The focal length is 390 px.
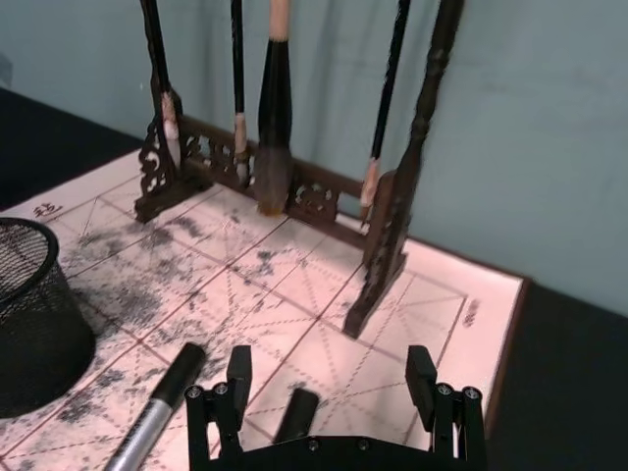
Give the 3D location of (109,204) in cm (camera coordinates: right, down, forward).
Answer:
(-22.5, -3.5, 42.8)

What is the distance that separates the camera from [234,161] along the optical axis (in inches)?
14.35

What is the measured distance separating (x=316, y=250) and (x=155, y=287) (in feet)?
0.505

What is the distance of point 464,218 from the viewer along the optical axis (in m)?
0.386

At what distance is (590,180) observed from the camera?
317mm

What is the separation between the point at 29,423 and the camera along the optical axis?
24.3cm

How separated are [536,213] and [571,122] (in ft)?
0.276

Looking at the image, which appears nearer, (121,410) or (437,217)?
(121,410)

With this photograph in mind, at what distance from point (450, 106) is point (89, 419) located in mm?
367

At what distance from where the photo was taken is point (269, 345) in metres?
0.300

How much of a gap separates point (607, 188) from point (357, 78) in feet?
0.772

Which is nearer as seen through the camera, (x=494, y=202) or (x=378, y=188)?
(x=378, y=188)

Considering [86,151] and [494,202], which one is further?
[86,151]

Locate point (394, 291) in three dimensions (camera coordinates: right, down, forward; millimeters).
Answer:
(76, 51, 352)

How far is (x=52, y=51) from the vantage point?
0.566m

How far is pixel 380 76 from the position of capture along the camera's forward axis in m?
0.359

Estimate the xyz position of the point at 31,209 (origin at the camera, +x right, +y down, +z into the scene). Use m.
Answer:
(-0.301, -0.028, 0.412)

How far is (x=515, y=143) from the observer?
332 mm

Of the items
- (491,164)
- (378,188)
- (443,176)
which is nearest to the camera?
(378,188)

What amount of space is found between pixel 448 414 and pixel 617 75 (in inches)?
11.42

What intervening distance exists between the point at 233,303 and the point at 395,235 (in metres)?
0.148

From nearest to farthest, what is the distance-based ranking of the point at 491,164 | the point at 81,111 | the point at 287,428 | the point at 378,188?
the point at 287,428 → the point at 378,188 → the point at 491,164 → the point at 81,111

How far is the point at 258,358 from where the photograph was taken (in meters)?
0.291
